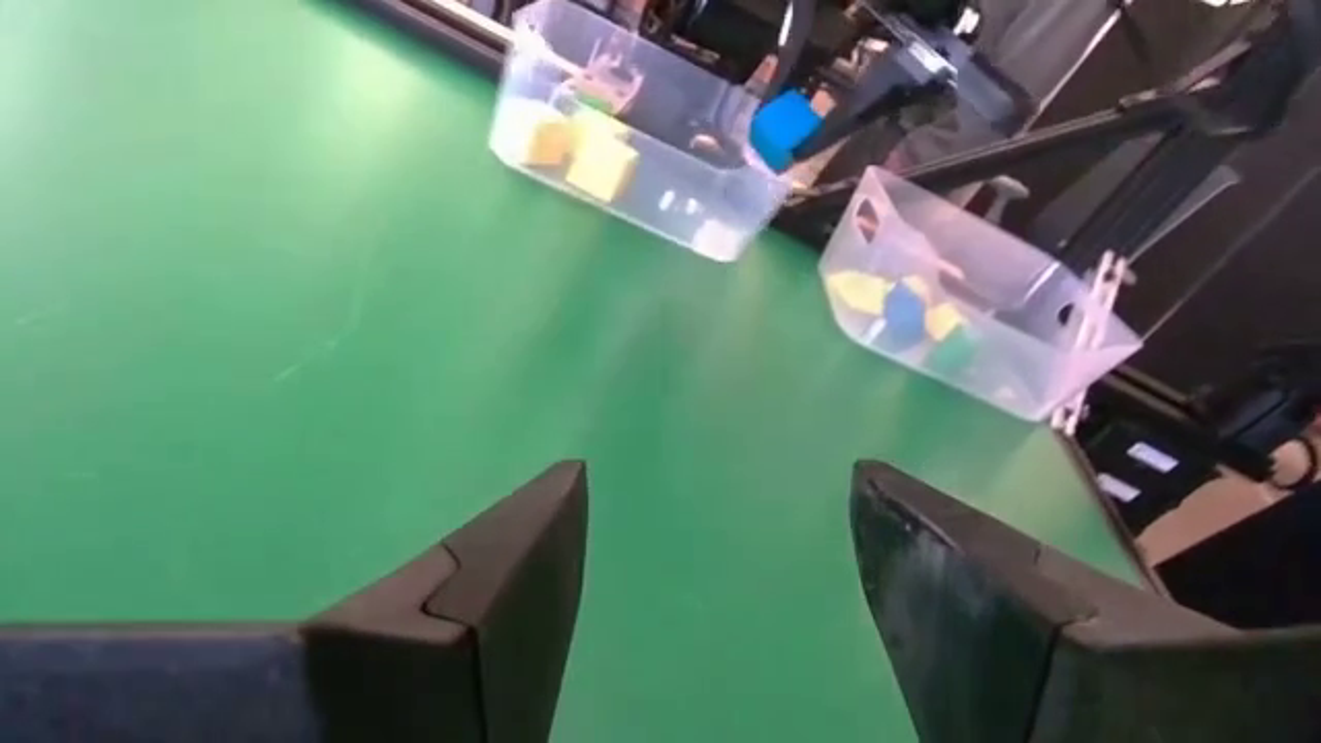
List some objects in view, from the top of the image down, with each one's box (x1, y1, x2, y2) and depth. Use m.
- yellow block: [520, 116, 574, 167], 0.403 m
- yellow block: [566, 136, 638, 202], 0.405 m
- clear plastic bin: [819, 167, 1141, 421], 0.417 m
- yellow block: [826, 270, 894, 316], 0.438 m
- yellow block: [925, 303, 966, 343], 0.432 m
- green block: [925, 326, 978, 376], 0.444 m

